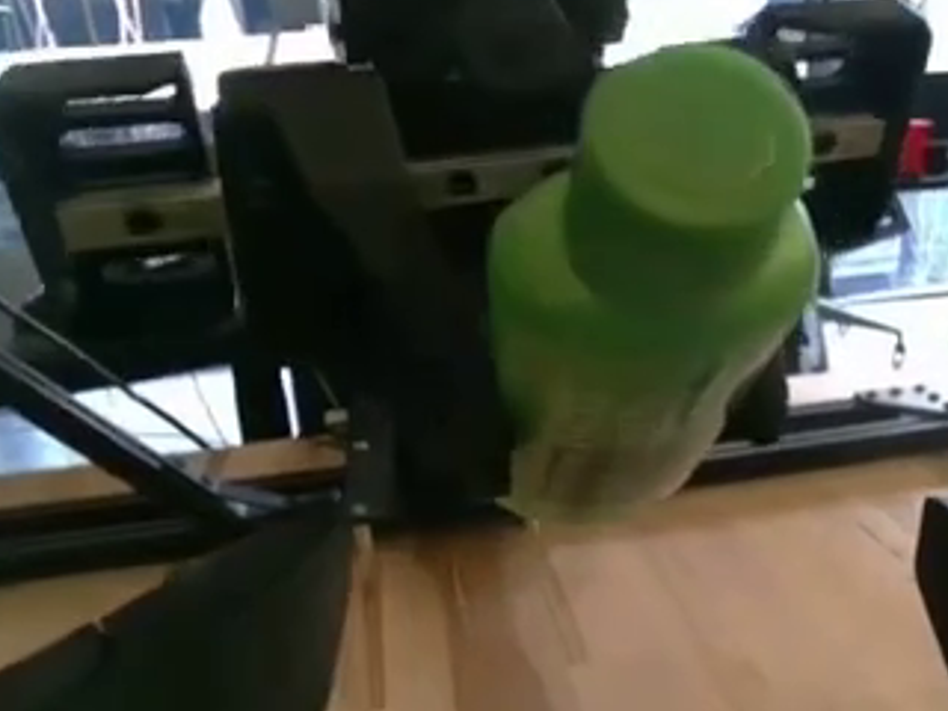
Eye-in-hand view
Q: fingertip offset to the green bottle at (650, 250) in gripper frame? In m, please. Reply in plain English. -> To land the fingertips on the green bottle at (650, 250), translate the gripper 0.002 m to the left, 0.033 m up and 0.005 m back.
